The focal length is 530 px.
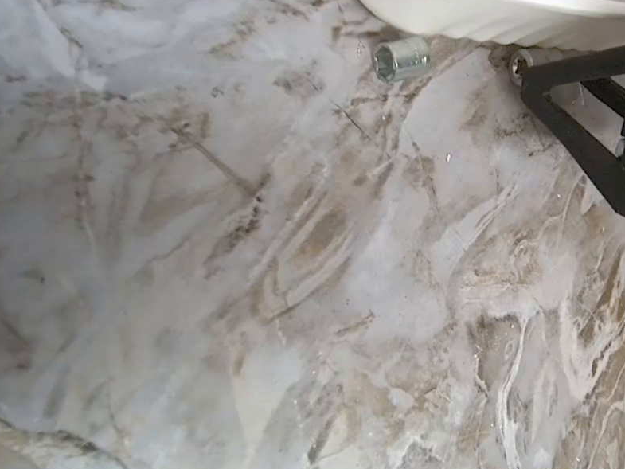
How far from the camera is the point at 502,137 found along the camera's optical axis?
253 mm

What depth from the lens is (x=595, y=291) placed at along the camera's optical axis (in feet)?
0.886

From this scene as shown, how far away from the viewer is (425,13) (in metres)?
0.208

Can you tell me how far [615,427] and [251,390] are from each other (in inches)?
8.11

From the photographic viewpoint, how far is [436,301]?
229mm

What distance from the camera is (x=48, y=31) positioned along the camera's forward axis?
186 mm

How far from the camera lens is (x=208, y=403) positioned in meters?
0.191

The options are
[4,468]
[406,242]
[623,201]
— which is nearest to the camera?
[4,468]

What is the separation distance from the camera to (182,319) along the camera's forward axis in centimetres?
19.1

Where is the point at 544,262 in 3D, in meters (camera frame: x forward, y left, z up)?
(0.257, -0.119, -0.014)

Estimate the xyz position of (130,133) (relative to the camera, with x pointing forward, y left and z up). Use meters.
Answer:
(0.191, 0.055, 0.030)

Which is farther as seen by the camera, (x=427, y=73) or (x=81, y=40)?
(x=427, y=73)

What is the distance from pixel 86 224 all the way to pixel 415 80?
0.453 feet

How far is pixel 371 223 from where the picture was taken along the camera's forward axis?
0.221 metres

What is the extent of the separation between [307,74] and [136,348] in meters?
0.110

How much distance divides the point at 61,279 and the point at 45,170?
30 mm

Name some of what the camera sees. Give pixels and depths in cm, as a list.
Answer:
- loose socket (400, 59): 21.8 cm
